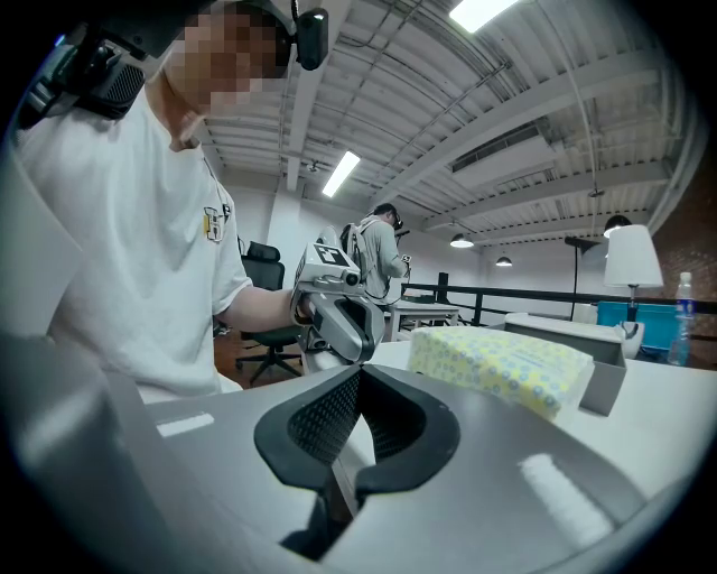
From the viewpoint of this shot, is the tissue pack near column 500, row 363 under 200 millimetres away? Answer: yes
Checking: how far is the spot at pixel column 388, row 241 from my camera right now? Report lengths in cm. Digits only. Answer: 111.1
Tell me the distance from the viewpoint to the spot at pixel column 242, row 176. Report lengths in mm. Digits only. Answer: 2962
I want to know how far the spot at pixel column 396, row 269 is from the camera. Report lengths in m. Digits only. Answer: 1.089
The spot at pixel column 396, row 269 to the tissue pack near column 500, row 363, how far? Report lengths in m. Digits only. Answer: 1.032
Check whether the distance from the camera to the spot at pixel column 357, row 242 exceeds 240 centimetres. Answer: no
